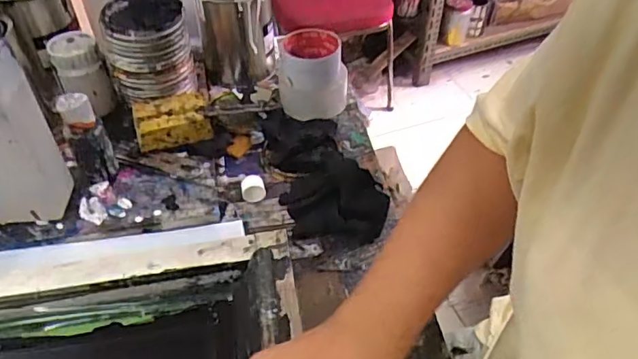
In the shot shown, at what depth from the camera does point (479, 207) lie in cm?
40.0

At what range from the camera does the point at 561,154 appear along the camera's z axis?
0.289 m

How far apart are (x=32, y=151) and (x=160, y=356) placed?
242 millimetres

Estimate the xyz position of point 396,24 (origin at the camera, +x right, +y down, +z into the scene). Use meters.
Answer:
(0.338, -0.672, 2.266)

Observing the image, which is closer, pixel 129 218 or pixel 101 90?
pixel 129 218

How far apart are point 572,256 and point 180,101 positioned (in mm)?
532

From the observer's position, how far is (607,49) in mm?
259

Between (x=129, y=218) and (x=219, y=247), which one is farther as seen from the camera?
(x=129, y=218)

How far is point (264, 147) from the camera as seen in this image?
0.686 metres

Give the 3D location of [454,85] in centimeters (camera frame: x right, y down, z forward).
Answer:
(58.7, -40.8, 225.7)

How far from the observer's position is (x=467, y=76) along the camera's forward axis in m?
2.300

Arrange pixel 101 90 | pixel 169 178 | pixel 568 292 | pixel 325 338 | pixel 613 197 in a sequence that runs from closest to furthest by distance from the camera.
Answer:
pixel 613 197
pixel 568 292
pixel 325 338
pixel 169 178
pixel 101 90

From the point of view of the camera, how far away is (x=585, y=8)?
0.866 ft

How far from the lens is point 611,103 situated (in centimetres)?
26.4

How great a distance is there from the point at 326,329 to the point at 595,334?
0.169 metres

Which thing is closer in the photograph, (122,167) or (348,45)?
(122,167)

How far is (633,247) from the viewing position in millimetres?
246

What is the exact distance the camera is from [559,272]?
0.297 metres

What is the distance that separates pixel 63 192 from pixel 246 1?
0.341 m

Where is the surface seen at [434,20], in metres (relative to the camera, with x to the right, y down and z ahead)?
(0.443, -0.612, 2.002)

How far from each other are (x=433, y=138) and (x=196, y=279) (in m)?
1.694

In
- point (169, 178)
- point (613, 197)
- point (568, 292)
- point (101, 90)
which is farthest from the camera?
point (101, 90)
